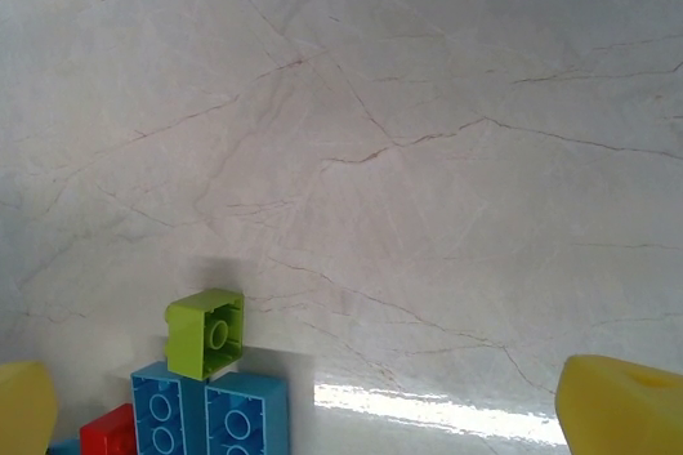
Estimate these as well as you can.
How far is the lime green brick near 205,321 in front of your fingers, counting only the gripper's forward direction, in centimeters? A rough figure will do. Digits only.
11
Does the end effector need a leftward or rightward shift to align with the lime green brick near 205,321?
left
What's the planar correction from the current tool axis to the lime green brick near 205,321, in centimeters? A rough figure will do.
left by 4 and down by 8
